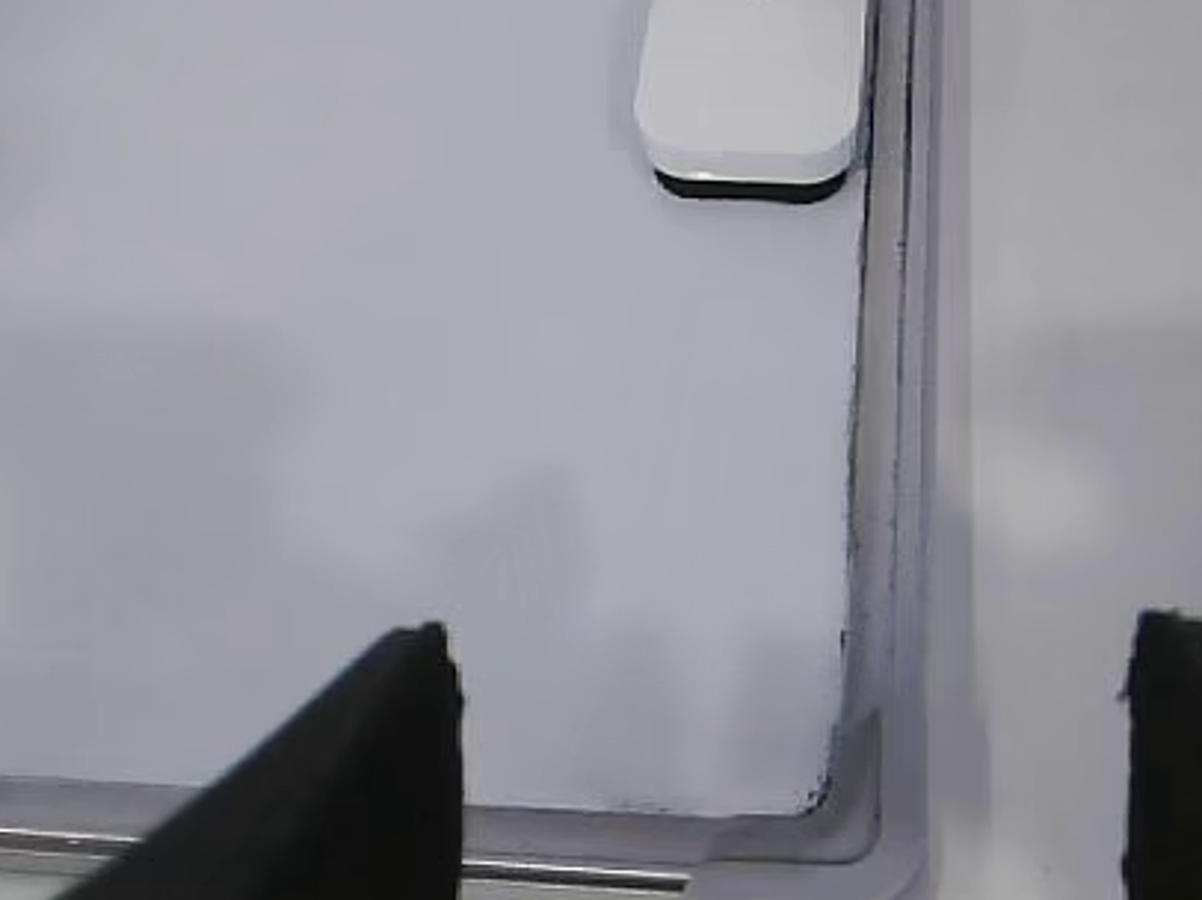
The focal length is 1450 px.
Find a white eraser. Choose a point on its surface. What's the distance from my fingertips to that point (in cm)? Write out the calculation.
Where the fingertips would meet: at (786, 709), depth ≈ 12.1 cm
White eraser: at (750, 90), depth ≈ 41.1 cm
Ahead = object depth − fingertip depth = 41.1 − 12.1 = 29.0 cm
Right of the fingertips ≈ -1.3 cm
Down from the fingertips ≈ -11.5 cm
Straight-line distance = √(ahead² + right² + down²) = √(29.0² + (-1.3)² + (-11.5)²) = 31.2 cm
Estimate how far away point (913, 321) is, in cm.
37.7
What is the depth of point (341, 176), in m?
0.413
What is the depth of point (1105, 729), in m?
0.318
